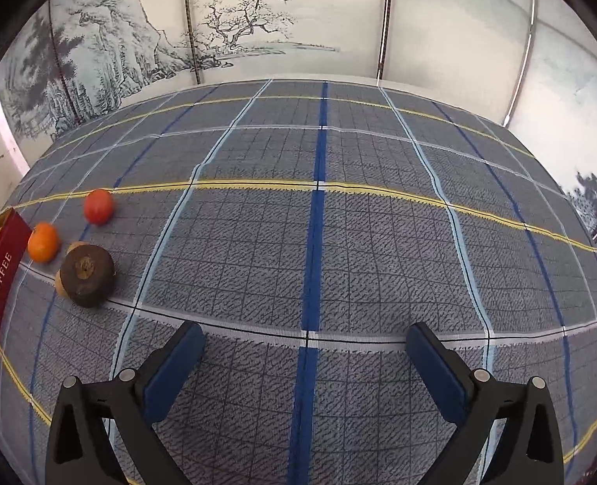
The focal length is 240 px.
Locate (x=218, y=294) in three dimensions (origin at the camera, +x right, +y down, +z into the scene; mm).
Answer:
(-43, 28, 124)

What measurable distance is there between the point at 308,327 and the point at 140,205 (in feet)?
0.56

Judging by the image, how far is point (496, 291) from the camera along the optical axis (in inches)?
4.63

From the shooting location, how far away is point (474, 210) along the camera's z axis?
164 millimetres

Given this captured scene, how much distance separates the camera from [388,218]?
15.6cm

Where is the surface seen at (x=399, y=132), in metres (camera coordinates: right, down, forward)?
(0.116, -0.130, 0.242)

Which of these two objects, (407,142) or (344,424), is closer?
(344,424)

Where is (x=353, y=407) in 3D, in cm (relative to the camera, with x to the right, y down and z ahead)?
(2.4, 7.3, 8.7)

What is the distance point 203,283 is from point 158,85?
711 mm

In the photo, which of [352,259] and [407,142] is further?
[407,142]

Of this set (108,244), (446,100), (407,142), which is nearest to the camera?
(108,244)

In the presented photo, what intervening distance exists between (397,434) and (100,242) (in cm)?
23.8

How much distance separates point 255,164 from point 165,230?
93mm

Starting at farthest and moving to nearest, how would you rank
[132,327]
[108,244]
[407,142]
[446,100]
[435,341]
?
[446,100] > [407,142] > [108,244] > [132,327] > [435,341]

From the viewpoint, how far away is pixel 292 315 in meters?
0.12

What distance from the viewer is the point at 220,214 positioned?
16.1cm

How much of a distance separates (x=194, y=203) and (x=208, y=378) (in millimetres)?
125

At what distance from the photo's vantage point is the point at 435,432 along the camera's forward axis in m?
0.07

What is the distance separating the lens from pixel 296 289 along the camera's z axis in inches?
4.92

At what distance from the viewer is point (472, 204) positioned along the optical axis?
0.17 meters

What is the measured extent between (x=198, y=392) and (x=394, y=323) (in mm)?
104

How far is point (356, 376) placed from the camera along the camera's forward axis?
3.77 inches

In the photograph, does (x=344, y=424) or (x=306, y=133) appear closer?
(x=344, y=424)
